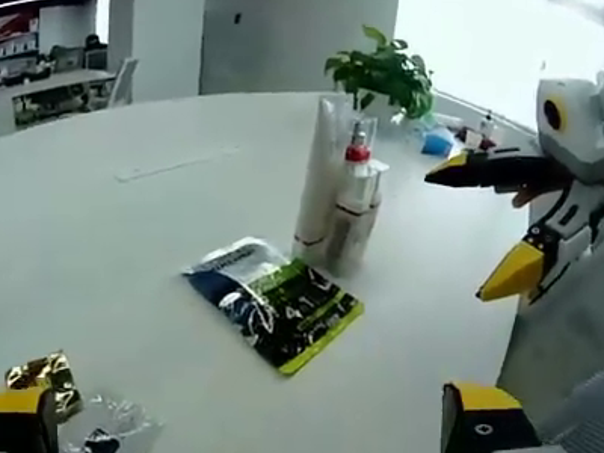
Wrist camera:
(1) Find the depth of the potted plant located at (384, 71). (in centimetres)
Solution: 93.5cm
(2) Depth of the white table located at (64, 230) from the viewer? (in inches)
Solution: 12.9in
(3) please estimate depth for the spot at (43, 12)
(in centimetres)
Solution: 308.1cm
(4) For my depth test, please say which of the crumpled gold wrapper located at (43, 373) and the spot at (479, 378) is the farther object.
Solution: the spot at (479, 378)
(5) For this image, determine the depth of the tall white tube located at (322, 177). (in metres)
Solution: 0.299m
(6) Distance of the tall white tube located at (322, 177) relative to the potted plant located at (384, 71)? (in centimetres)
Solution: 82.3cm
